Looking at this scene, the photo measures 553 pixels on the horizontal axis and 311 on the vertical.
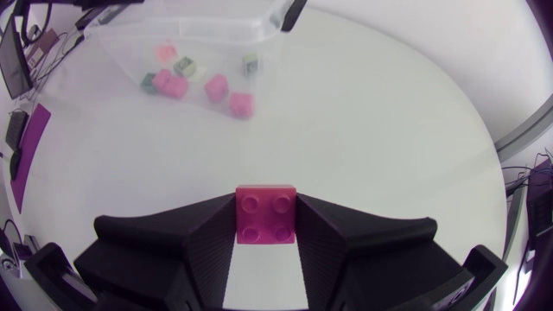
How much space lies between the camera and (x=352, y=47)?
1.237 ft

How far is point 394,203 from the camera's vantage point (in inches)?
9.44

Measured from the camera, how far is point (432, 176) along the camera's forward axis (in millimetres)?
257

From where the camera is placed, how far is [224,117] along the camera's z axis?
0.951 ft

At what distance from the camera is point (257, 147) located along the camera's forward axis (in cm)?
27.1

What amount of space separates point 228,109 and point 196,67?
0.09 m

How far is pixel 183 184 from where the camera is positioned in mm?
246

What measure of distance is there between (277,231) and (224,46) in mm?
136

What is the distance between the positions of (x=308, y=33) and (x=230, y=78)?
0.30 metres

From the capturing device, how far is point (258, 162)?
263 mm

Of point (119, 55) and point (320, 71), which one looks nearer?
point (119, 55)

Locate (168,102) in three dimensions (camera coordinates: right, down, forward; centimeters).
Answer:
(-17.1, -7.4, 30.1)

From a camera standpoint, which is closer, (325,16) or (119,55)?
(119,55)

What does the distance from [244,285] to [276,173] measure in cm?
15.4

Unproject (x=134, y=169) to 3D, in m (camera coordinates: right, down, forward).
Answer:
(-0.207, 0.037, 0.251)

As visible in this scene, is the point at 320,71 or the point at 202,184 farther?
the point at 320,71

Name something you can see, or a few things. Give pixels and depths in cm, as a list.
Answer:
- magenta brick [265, 212]: 9.6 cm

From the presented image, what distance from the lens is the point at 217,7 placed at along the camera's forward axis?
26.5 cm
